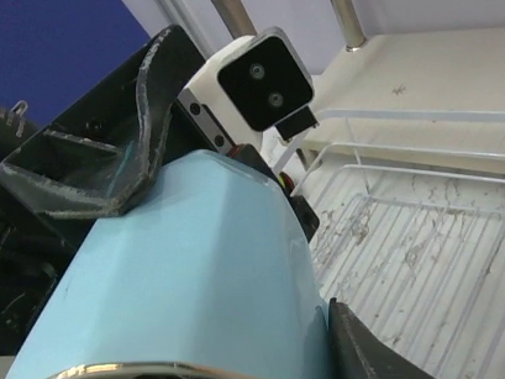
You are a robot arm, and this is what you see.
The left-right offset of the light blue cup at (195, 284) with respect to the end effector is 2.0 centimetres to the left.
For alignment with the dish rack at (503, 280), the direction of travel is right.
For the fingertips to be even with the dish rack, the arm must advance 16.6 centimetres.
